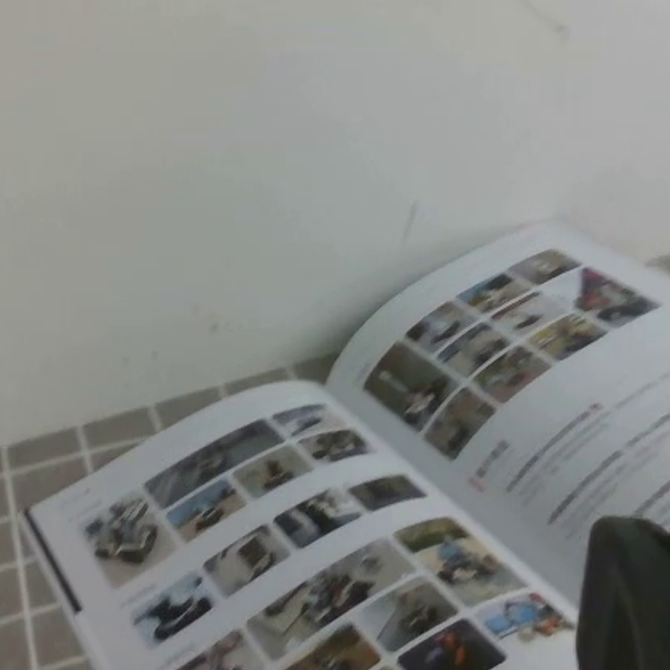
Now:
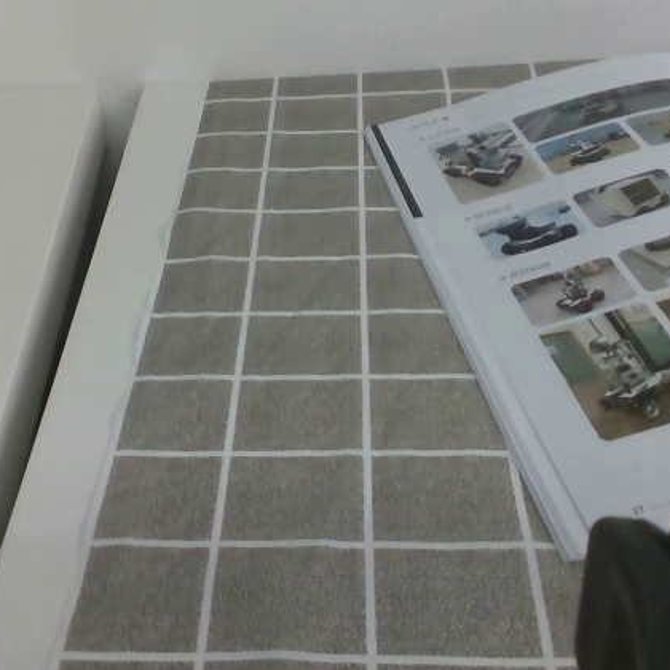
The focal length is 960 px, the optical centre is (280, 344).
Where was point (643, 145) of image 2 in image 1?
[248, 500]
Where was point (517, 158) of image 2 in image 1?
[153, 529]
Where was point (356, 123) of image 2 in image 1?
[8, 509]
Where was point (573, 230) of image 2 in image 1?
[207, 603]
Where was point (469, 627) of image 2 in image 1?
out of view
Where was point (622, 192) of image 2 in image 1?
[240, 554]
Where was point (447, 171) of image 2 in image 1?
[97, 553]
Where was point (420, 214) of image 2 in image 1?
[80, 607]
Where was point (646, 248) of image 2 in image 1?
[265, 613]
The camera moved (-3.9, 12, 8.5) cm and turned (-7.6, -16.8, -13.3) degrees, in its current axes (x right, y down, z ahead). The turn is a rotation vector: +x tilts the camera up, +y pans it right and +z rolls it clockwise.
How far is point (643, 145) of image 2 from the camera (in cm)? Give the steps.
Match in image 1: (248, 500)
Lens distortion: small
Without the rotation = (248, 500) rotated by (7.6, 16.8, 13.3) degrees = (510, 396)
Parallax in y = 396 - 145 = 251 px
Pixels from centre = 396 - 344 = 52 px
Depth = (focal length * move down - pixels from centre * move ahead) / parallax = (960 * 12 - 52 * 8.5) / 251 = (11520 - 442) / 251 = 11078 / 251 = 44.1 cm
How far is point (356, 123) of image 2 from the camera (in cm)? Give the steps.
Match in image 1: (8, 509)
Lens distortion: small
Without the rotation = (8, 509) rotated by (7.6, 16.8, 13.3) degrees = (281, 345)
Parallax in y = 345 - 123 = 222 px
Pixels from centre = 345 - 344 = 1 px
Depth = (focal length * move down - pixels from centre * move ahead) / parallax = (960 * 12 - 1 * 8.5) / 222 = (11520 - 8.5) / 222 = 11511.5 / 222 = 51.9 cm
